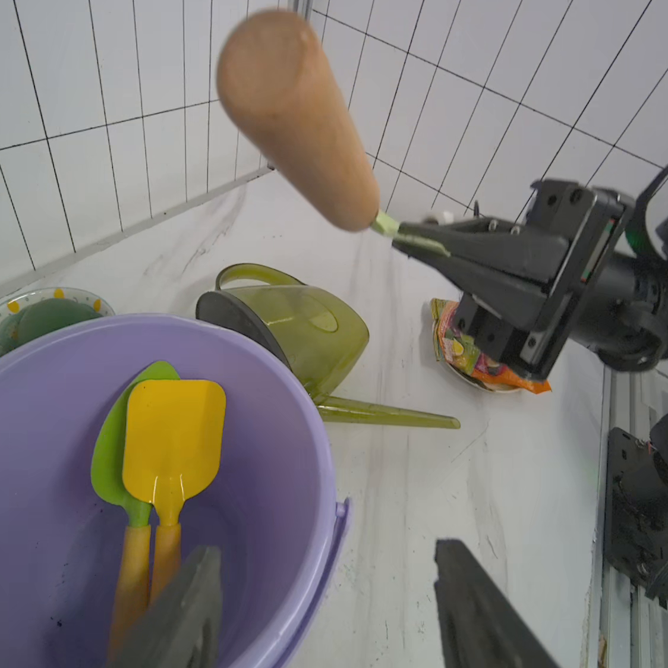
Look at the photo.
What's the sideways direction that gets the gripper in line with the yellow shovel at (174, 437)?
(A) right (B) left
B

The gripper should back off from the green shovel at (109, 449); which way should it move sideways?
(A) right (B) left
A

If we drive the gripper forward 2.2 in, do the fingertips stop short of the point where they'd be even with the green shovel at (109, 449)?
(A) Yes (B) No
A

